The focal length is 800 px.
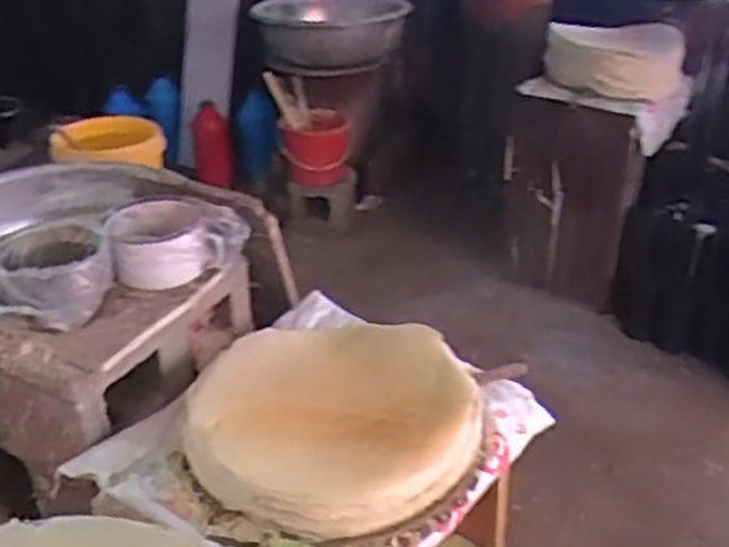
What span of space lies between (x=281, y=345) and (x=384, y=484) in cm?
33.1

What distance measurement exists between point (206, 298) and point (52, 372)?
27.7 centimetres

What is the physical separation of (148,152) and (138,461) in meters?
1.176

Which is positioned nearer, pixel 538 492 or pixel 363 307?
pixel 538 492

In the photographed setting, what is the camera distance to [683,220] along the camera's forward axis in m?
2.292

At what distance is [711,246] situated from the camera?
2223 millimetres

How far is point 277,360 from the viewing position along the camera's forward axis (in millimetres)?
1141

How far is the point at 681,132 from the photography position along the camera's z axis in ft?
7.714

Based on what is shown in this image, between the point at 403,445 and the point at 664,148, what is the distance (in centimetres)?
159.8

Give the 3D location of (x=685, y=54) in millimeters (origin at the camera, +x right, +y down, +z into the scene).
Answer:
(939, -643, 2334)

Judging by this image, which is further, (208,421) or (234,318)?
(234,318)

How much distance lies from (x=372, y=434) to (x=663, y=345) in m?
1.627

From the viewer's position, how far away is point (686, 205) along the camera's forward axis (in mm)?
2294

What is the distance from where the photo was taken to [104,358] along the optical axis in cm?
104.9

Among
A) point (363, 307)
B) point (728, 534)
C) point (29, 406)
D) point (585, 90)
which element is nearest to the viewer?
point (29, 406)

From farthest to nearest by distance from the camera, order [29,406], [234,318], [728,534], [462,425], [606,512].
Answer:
[606,512] → [728,534] → [234,318] → [29,406] → [462,425]

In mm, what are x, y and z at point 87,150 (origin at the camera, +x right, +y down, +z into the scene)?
(-658, -291, 1901)

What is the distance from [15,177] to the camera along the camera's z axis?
183.7cm

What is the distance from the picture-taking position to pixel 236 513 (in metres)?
0.935

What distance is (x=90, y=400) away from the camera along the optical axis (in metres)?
1.059

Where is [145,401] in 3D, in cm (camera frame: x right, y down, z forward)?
(-32.9, 19.2, 120.4)

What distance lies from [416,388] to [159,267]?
412 millimetres

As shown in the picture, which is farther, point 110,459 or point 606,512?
point 606,512
